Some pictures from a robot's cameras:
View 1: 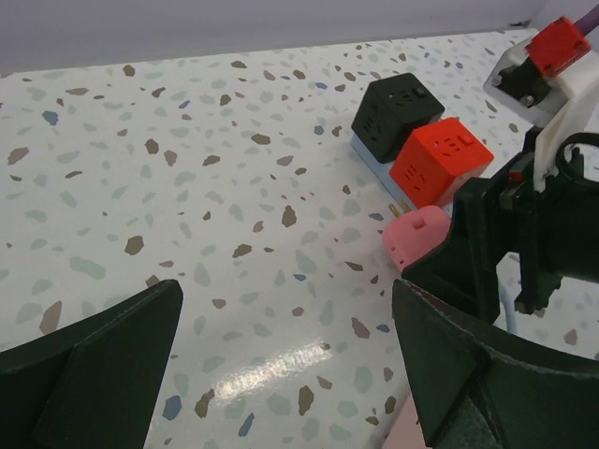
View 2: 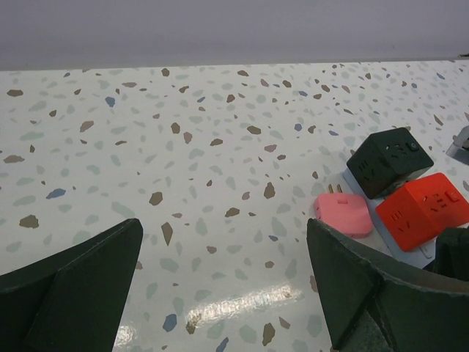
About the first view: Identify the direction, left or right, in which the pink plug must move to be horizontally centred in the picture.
left
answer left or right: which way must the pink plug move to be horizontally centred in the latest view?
left
